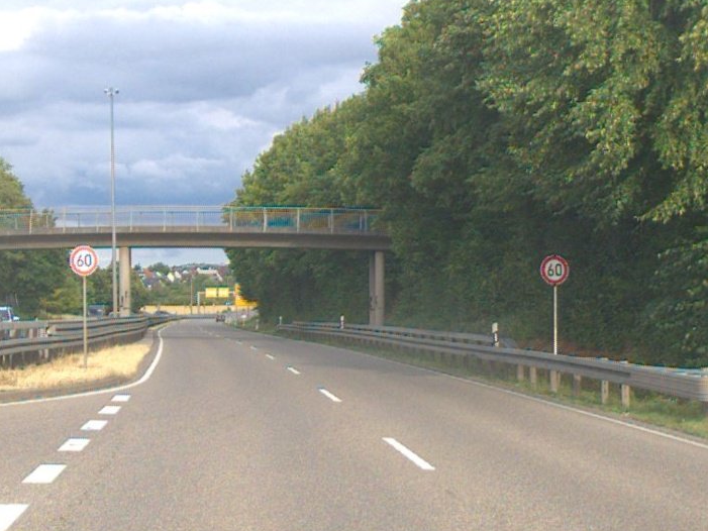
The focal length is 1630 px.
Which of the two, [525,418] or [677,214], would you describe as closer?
[525,418]

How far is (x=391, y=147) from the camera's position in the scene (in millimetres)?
69724

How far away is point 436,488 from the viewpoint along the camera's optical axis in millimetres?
13858

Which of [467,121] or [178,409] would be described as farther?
[467,121]

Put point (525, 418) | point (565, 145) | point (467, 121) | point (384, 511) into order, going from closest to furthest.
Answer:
point (384, 511)
point (525, 418)
point (565, 145)
point (467, 121)

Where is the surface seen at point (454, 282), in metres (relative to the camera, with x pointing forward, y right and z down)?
(69.14, 4.25, 0.66)

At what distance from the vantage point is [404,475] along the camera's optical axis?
15170 mm

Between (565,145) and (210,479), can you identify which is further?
(565,145)

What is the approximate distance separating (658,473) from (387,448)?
347cm

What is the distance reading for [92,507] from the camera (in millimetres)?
12144

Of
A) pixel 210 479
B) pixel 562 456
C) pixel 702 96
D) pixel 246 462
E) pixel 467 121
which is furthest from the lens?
pixel 467 121

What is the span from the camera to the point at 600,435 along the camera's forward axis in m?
20.1

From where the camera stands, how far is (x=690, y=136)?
27.4 m

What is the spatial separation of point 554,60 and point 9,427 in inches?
483

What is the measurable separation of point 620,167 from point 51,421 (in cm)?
1253

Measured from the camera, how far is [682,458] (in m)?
17.1

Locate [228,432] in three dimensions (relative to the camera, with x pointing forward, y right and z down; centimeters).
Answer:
(1969, -152, 193)

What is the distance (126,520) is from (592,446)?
323 inches

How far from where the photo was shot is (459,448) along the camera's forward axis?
58.9ft

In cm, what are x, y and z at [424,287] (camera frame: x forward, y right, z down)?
(7857, 337, 99)

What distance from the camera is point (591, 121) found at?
2749cm

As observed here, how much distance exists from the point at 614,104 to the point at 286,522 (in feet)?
55.2

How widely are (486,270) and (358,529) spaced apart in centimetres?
5161
